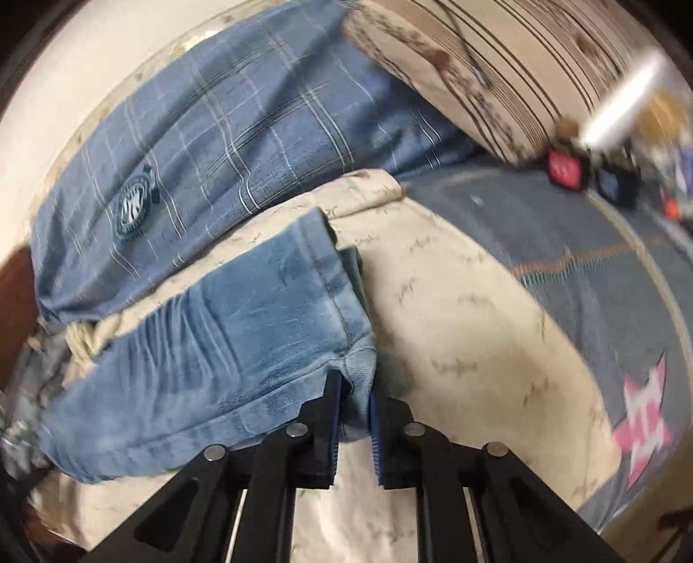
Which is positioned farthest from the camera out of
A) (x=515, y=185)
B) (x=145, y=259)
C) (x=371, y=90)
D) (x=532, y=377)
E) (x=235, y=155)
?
(x=145, y=259)

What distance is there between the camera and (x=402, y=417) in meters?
0.080

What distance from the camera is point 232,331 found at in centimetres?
14.6

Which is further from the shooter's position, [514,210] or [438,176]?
[438,176]

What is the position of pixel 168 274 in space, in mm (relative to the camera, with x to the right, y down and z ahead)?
(-315, -20, 403)

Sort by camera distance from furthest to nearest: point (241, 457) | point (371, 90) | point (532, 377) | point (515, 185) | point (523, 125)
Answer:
point (371, 90)
point (515, 185)
point (523, 125)
point (532, 377)
point (241, 457)

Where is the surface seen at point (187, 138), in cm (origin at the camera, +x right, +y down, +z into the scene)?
(-28.6, -26.6, 37.8)

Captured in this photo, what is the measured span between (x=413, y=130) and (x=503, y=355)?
0.375 metres

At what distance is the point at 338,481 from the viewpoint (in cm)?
12.4

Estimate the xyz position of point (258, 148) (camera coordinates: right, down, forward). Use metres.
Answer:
(-0.143, -0.222, 0.391)

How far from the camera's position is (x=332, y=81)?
0.364 m

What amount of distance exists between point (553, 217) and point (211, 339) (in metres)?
0.320

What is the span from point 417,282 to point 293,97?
37.6 centimetres

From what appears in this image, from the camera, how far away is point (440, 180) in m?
0.339

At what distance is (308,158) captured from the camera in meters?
0.362

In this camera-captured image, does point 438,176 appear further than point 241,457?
Yes

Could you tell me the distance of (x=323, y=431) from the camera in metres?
0.073

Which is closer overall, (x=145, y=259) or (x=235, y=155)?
(x=235, y=155)

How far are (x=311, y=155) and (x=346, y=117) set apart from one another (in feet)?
0.267

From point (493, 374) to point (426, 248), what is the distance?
0.128 meters

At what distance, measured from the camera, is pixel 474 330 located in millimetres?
162

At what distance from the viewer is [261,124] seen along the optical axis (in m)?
0.375

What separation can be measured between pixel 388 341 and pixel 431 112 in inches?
15.62
